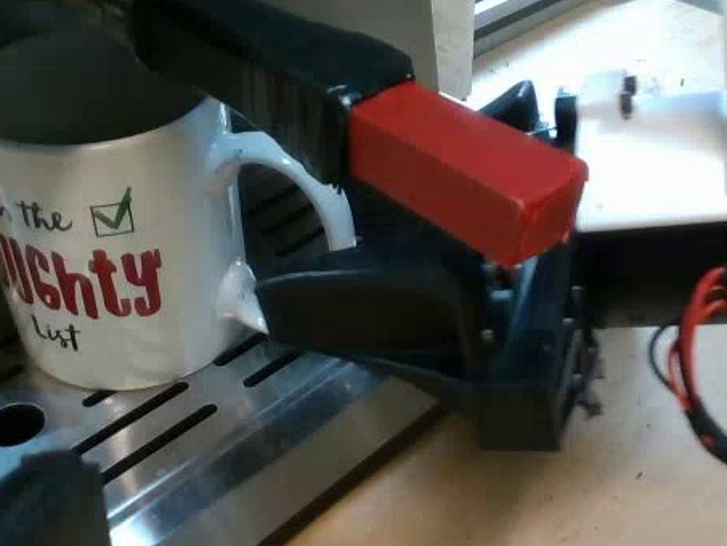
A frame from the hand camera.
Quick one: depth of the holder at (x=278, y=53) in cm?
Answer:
20.6
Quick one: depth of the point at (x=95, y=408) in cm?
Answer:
32.4
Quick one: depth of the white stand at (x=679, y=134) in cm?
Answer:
23.3
